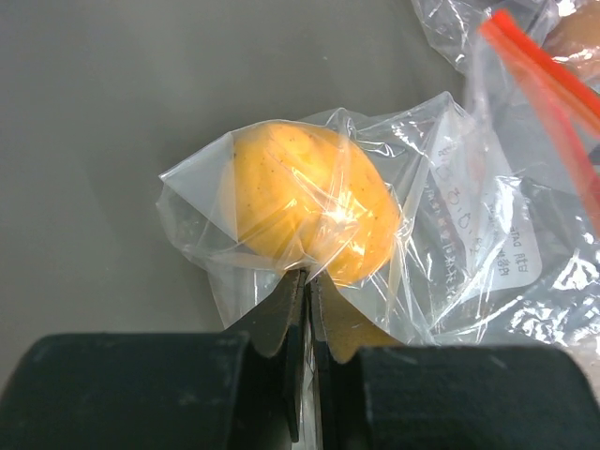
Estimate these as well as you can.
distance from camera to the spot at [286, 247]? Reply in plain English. The spot at [286, 247] lies at roughly 14.6 centimeters from the camera.
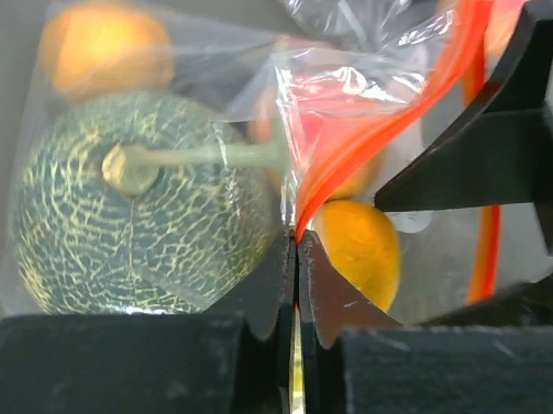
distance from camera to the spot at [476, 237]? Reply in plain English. The spot at [476, 237] lies at roughly 34.1 centimeters from the camera.
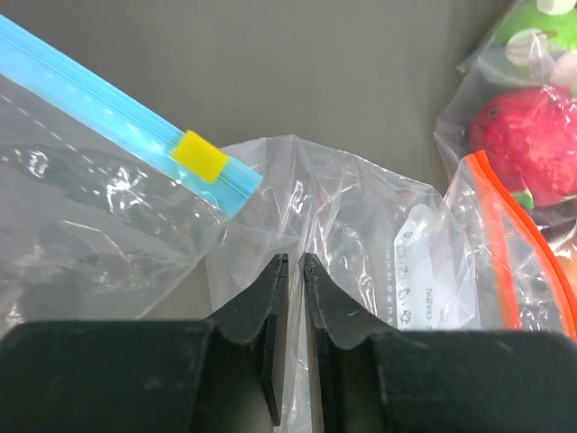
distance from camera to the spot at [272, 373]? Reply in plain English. The spot at [272, 373] lies at roughly 8.2 centimeters from the camera.
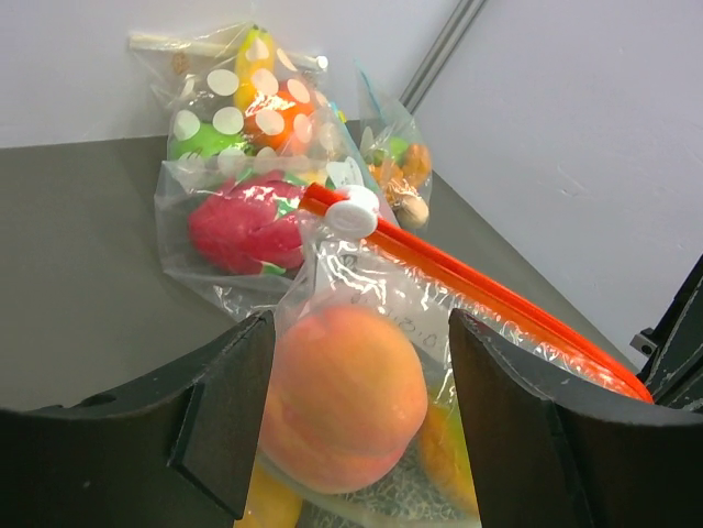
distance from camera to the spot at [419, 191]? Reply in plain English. The spot at [419, 191] lies at roughly 59.9 centimeters from the camera.
